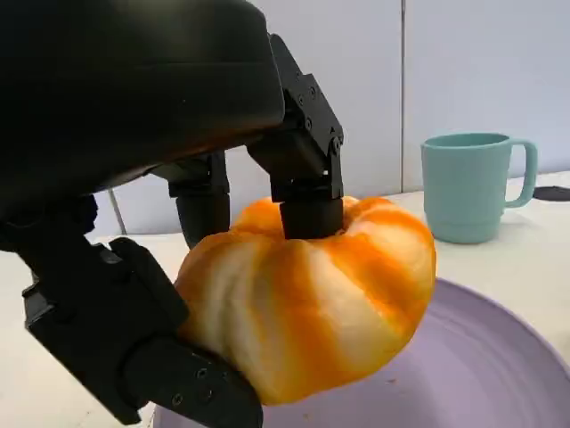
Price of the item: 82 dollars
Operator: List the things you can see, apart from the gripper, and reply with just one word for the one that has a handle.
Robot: Mug
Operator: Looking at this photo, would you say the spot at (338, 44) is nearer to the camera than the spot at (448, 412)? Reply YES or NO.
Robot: NO.
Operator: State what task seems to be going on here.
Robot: The gripper seems to be picking up a bread-like item from a plate or placing it there.
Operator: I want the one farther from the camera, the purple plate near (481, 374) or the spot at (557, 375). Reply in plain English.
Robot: The purple plate near (481, 374) is more distant.
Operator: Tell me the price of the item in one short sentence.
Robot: The item costs 82 dollars.
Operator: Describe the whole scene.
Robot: A black robotic gripper is holding a puffy orange and cream bread-like item above a light purple plate. A teal mug stands on the white surface behind it, near a pale wall with visible seams.
